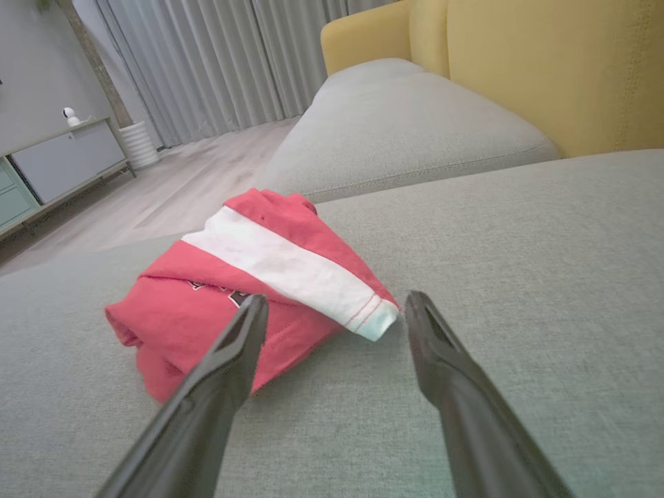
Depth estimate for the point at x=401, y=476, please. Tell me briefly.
Roughly 13.7 centimeters from the viewpoint.
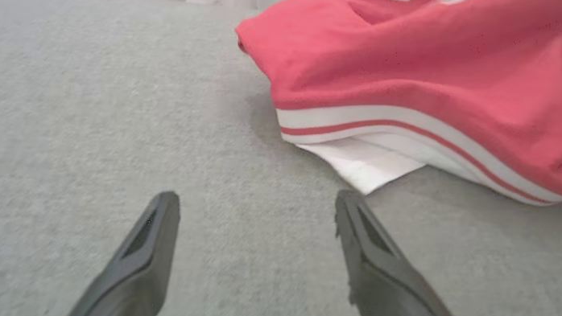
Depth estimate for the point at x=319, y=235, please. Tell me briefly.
Roughly 16.5 centimeters from the viewpoint.
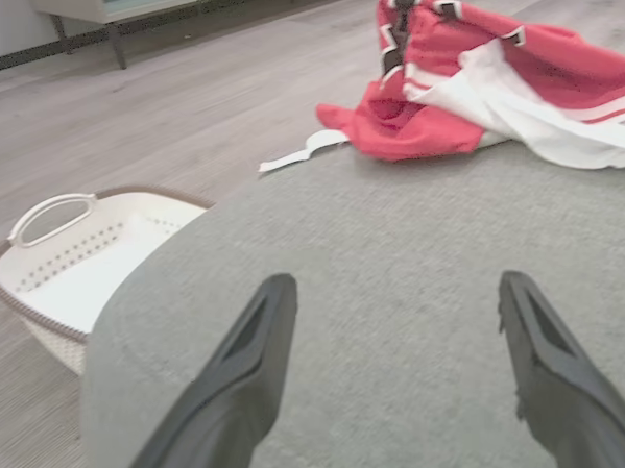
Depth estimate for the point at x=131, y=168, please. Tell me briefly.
Roughly 116.5 centimeters from the viewpoint.
